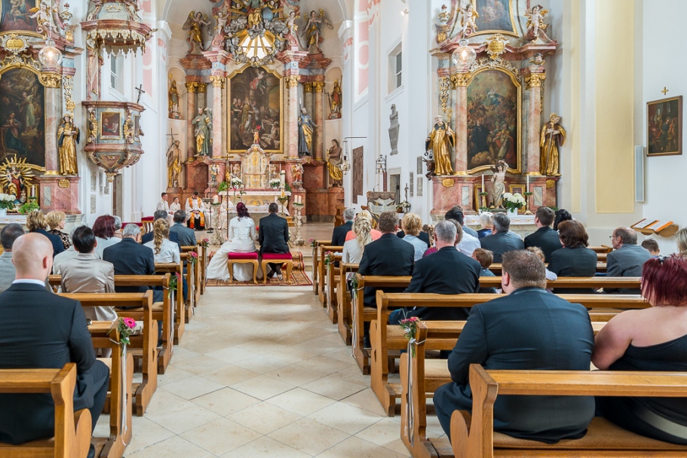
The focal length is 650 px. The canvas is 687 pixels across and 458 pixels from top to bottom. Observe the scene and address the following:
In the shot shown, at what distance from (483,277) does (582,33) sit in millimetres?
6287

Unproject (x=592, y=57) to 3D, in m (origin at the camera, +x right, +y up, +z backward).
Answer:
(3.56, 2.53, -9.92)

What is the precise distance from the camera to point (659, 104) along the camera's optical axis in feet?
30.6

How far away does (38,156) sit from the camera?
965cm

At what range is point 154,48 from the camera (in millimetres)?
17736

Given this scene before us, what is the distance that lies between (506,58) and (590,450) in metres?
8.78

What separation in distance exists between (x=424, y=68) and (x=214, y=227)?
21.4ft

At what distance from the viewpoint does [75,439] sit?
2.45 meters

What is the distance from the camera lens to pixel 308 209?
70.2 ft

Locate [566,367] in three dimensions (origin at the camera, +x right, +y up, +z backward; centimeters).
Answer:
(85, -54, -273)

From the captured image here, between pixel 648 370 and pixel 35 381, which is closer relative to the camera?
pixel 35 381

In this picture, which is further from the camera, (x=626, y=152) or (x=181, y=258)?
(x=626, y=152)

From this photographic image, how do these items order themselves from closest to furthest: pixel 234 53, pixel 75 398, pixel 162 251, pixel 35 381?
pixel 35 381 → pixel 75 398 → pixel 162 251 → pixel 234 53

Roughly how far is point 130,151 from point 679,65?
825cm

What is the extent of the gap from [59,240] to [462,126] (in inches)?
269

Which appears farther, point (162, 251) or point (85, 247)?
point (162, 251)

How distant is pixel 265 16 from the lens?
20.4 metres

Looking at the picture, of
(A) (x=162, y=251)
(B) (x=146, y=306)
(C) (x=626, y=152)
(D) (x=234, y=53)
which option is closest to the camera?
(B) (x=146, y=306)

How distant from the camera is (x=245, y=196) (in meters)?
16.5

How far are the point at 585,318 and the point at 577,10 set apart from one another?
8530 mm

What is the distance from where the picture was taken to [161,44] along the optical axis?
61.2 feet

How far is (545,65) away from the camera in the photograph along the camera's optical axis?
10607 mm

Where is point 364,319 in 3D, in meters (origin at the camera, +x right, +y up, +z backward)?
(0.14, -0.72, -5.35)
